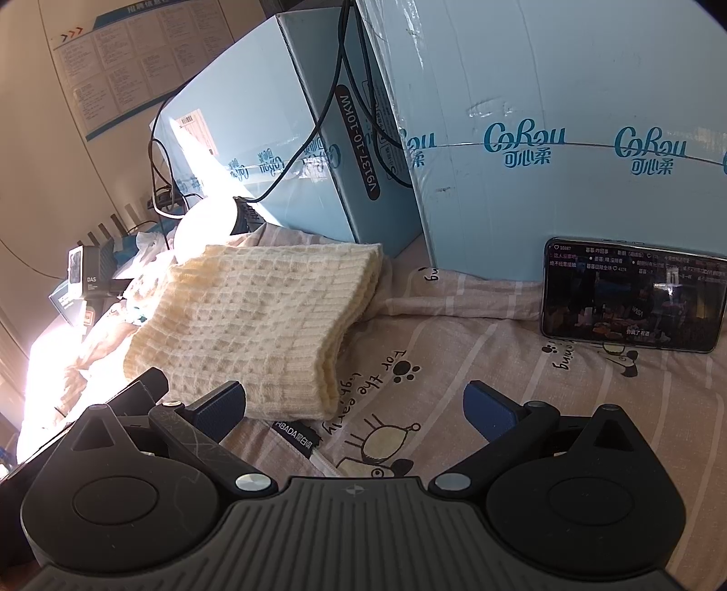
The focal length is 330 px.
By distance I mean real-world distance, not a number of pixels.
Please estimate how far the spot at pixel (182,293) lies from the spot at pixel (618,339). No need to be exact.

39 centimeters.

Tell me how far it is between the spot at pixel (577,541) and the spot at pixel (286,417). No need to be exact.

20 centimeters.

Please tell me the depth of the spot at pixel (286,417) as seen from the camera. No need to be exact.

21 centimeters.

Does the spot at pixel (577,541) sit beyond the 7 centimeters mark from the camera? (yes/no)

No.

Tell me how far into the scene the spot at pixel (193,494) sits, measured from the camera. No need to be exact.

5 centimeters.

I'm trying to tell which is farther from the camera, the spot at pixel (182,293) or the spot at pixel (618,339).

The spot at pixel (182,293).

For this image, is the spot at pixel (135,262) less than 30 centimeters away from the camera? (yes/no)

No.

